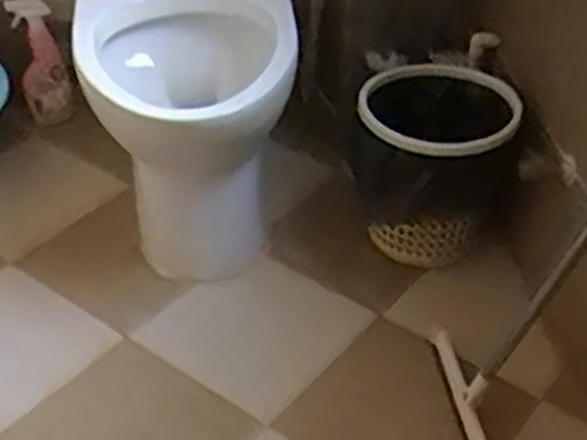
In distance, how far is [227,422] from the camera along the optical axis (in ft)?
3.818

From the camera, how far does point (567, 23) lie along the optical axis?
118.8 cm

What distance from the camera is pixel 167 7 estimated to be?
141.5cm

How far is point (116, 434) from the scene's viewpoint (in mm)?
1192

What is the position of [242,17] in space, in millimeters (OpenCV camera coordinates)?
(-81, -321, 1384)

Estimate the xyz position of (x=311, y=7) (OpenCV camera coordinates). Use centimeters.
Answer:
(3.9, -41.9, 172.7)

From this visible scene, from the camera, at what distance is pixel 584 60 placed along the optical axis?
1.179m

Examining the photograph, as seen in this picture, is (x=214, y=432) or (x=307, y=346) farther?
(x=307, y=346)

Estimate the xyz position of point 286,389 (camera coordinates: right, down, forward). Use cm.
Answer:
(-1.0, 26.6, 125.6)

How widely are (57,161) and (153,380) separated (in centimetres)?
61.8

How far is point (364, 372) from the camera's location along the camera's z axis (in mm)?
1234

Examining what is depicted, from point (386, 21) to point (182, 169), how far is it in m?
0.543

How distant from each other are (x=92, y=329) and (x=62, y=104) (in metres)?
0.549

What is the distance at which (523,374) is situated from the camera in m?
1.225

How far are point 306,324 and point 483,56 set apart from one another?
543 millimetres

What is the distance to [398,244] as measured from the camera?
4.352 ft

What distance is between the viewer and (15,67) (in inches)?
65.92

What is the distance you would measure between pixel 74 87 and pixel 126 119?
445 millimetres

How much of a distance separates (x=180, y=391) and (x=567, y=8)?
0.775 meters
